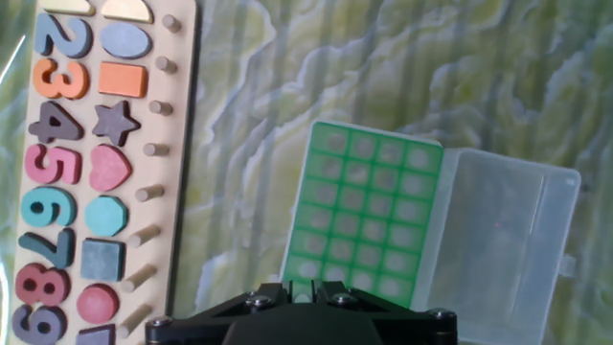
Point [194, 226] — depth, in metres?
Point [194, 226] appears at a camera distance of 0.413 m.
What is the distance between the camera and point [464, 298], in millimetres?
Point [464, 298] lies at roughly 411 mm from the camera.
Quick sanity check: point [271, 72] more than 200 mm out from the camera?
yes
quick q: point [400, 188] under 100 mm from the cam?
no
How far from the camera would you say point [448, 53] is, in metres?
Point [448, 53] lies at roughly 0.398 m from the camera.
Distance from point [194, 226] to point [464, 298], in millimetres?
Measured point to point, point [464, 298] and point [194, 226] are 264 mm apart.
